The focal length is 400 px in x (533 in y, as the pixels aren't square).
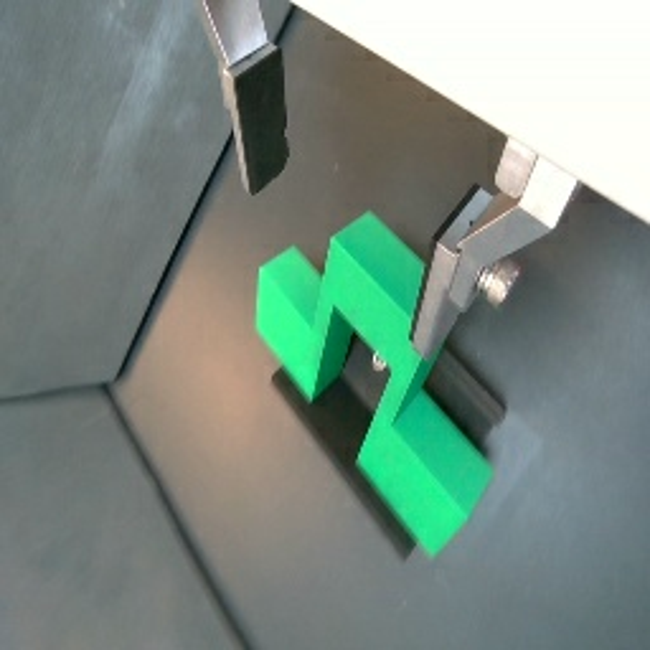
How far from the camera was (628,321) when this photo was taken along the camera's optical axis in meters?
0.22

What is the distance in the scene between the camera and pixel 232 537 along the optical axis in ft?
1.05

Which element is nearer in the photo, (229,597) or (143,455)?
(229,597)

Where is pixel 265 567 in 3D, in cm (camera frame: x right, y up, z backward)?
(-4.1, -14.2, -30.7)

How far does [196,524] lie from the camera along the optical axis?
338mm

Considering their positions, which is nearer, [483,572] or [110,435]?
[483,572]

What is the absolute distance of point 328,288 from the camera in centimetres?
20.9

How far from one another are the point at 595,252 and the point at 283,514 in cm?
24.5

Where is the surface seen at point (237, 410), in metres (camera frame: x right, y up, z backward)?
(-0.066, -0.053, -0.326)

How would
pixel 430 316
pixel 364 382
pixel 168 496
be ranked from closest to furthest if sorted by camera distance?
pixel 430 316, pixel 364 382, pixel 168 496

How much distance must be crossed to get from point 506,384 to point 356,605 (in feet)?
0.50

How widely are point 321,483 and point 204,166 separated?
220mm

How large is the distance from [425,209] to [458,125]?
0.05 metres

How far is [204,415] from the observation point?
0.34 metres

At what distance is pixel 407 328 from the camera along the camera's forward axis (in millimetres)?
178

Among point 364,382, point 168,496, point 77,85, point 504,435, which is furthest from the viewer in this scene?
point 168,496

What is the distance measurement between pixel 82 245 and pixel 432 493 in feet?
1.05

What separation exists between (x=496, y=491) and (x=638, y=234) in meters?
0.13

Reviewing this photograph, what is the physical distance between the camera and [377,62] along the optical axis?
289 millimetres

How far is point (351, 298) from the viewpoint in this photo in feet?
0.65

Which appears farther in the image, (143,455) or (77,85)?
(143,455)

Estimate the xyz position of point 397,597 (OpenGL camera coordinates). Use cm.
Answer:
(5.3, -13.6, -26.2)

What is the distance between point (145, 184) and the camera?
1.101ft
